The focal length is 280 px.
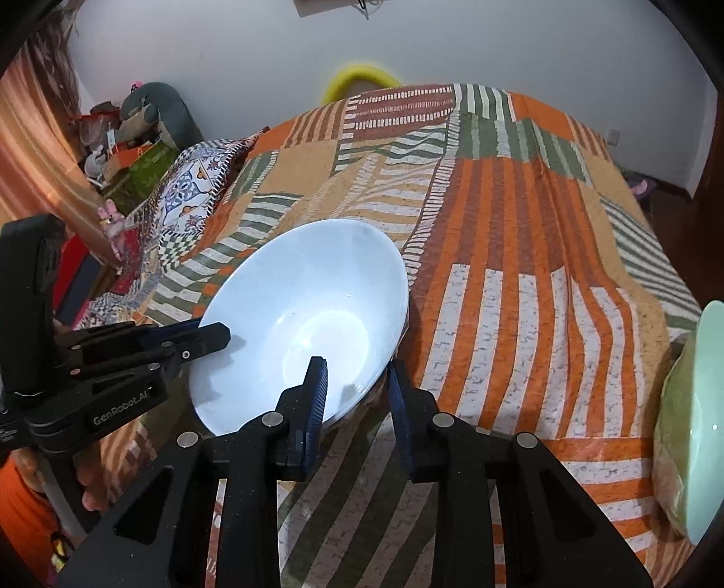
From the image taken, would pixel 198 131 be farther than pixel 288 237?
Yes

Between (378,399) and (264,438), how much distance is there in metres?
0.085

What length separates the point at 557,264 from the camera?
0.157 metres

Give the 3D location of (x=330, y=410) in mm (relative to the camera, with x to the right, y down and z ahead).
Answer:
(-13, 58, 142)

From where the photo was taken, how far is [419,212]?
242 mm

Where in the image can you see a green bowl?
(693, 452)

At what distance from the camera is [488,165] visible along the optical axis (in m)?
0.262

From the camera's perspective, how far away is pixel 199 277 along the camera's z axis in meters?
0.293

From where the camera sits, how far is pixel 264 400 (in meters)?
0.160

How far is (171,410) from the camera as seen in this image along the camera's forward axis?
0.619 ft

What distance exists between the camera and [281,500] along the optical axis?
0.388 ft

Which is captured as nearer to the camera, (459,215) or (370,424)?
(370,424)

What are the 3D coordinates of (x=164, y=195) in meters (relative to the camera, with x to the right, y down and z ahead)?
(-0.446, -0.250, 0.514)

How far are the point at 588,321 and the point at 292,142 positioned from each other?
0.526m

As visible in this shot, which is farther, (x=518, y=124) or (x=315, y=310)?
(x=518, y=124)

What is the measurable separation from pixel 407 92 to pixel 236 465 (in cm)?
56.3

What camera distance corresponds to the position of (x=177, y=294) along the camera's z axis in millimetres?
283

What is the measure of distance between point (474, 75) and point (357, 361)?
1263mm
